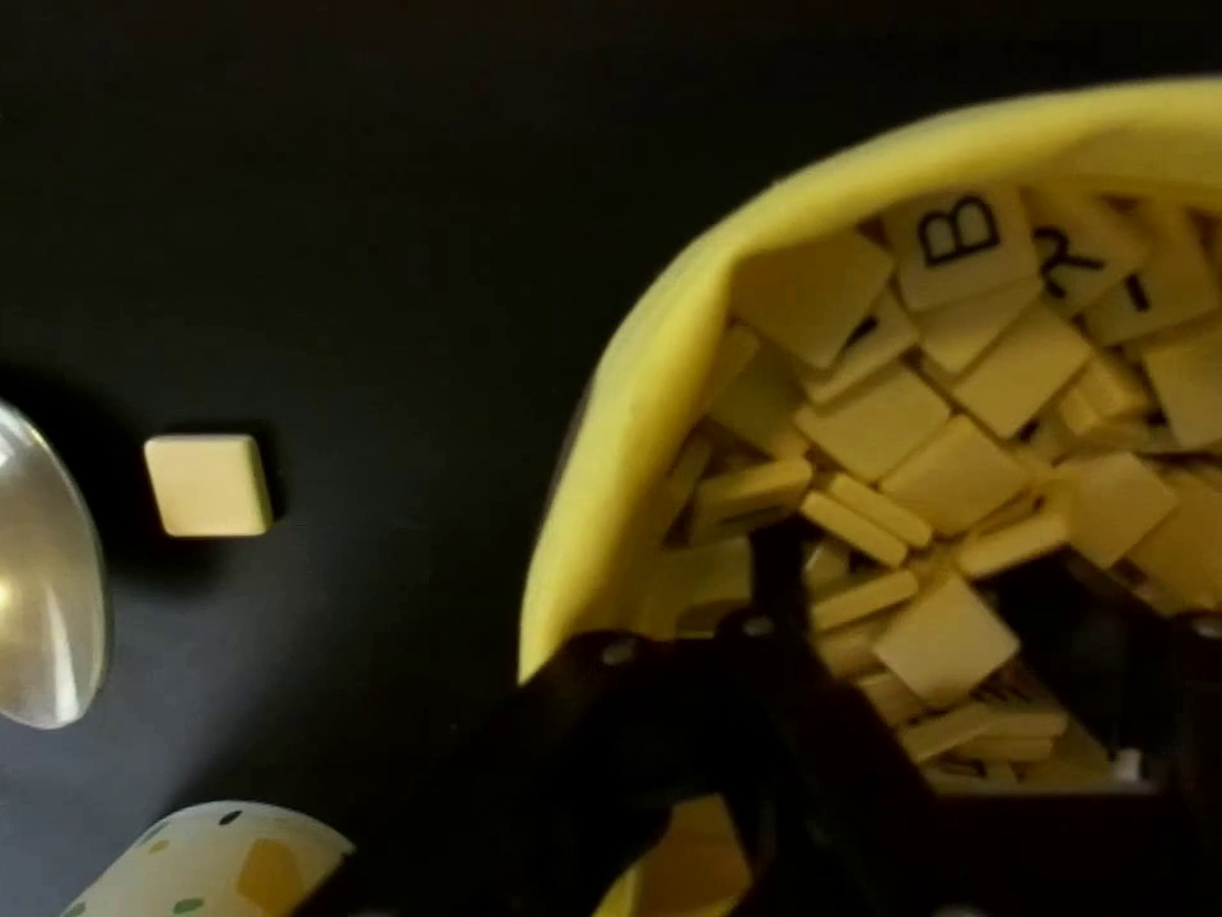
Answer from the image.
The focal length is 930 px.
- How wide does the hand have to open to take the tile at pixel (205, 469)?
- Approximately 0.8 in.
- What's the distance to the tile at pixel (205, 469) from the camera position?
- Around 6.6 in.
